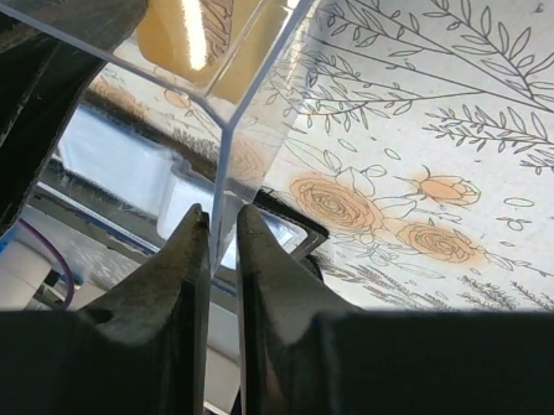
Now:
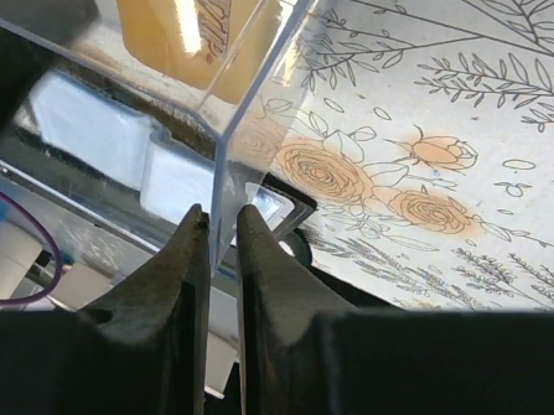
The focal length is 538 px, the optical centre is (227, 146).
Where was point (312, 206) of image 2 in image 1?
[325, 234]
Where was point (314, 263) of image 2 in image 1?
[324, 287]
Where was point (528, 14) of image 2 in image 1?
[524, 75]
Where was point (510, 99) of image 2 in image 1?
[509, 145]
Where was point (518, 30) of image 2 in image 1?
[516, 88]
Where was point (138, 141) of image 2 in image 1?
[158, 172]
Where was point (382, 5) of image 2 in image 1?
[393, 62]
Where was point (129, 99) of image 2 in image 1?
[152, 133]
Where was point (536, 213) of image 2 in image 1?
[535, 246]
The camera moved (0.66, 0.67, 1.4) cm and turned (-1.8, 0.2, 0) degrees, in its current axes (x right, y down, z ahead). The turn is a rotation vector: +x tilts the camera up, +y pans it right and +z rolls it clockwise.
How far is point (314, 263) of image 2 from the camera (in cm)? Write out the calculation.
Same point in image 1: (324, 287)
Lens distortion: small
Corrected for the turn = (324, 287) rotated by (1.8, -0.2, 0) degrees = (321, 269)
Parallax in x = 321 - 314 = 7 px, too small to triangulate
Depth by eye ≈ 29.5 cm
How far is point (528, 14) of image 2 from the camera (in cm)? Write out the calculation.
Same point in image 1: (524, 75)
Lens distortion: small
Corrected for the turn = (524, 75) rotated by (1.8, -0.2, 0) degrees = (523, 58)
Parallax in y = 58 - 14 = 44 px
Pixels from centre = 58 - 146 = -88 px
Depth = (focal length × move down - pixels from centre × move ahead) / parallax = (538 × 0.67 - (-88) × 1.4) / 44 = (360.46 - (-123.2)) / 44 = 483.66 / 44 = 11.0 cm
